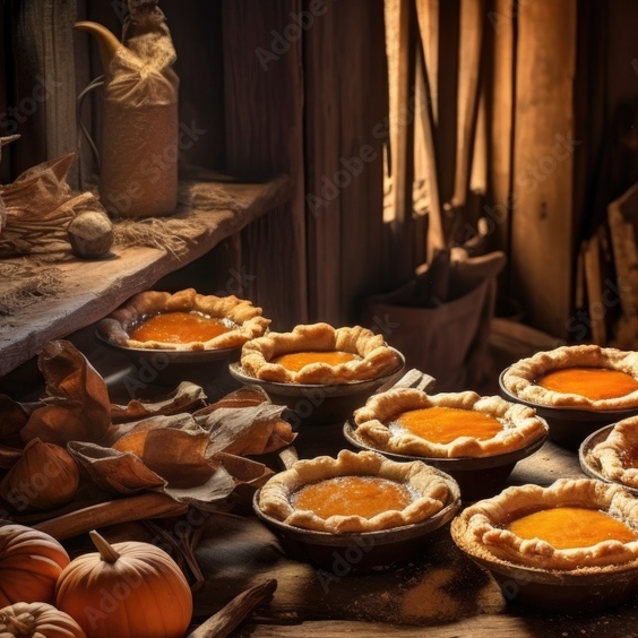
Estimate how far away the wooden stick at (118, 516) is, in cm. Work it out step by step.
Endpoints: (40, 530), (179, 501)
True span ≈ 35.6 cm
Span in the image = √((179 − 40)² + (530 − 501)²) = 142 px
Focal length ≈ 1260 px
Depth = focal length × true span ÷ span in the image = 1260 × 35.6 ÷ 142 = 315.9 cm
